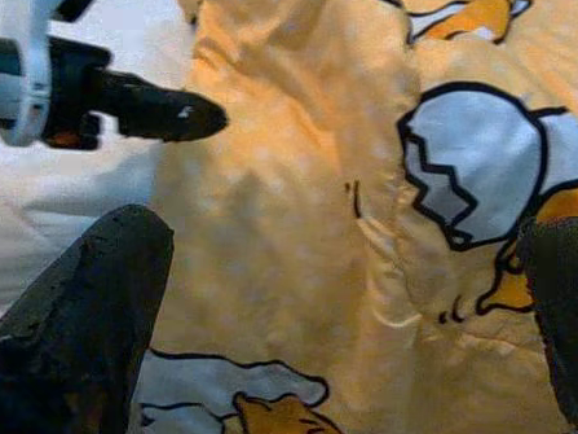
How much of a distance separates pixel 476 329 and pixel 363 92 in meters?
0.205

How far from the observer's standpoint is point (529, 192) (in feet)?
1.061

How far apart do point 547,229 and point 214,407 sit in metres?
0.403

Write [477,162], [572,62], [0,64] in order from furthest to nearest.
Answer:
[572,62]
[477,162]
[0,64]

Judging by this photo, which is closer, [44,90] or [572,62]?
[44,90]

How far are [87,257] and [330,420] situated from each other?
0.410m

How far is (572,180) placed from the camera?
31.6 centimetres

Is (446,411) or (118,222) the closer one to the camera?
(118,222)

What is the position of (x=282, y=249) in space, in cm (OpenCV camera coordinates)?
(-0.4, 2.2, 36.9)

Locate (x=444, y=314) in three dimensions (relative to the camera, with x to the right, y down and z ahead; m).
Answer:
(0.113, 0.071, 0.384)

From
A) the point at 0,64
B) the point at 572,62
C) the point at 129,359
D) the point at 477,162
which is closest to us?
the point at 129,359

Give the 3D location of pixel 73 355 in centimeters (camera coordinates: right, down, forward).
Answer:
(-2.6, 1.7, 6.5)

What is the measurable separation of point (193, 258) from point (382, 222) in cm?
13.4

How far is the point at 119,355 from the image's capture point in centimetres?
7.5

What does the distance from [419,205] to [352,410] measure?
193 millimetres

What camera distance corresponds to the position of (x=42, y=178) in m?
0.390

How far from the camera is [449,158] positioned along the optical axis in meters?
0.313

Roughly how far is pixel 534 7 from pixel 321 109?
0.255 m

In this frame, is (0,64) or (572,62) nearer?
(0,64)

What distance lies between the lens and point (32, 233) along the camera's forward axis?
0.385 metres

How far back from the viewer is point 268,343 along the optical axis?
15.99 inches

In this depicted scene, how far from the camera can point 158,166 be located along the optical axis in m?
0.373

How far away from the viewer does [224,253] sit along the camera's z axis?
0.372 meters
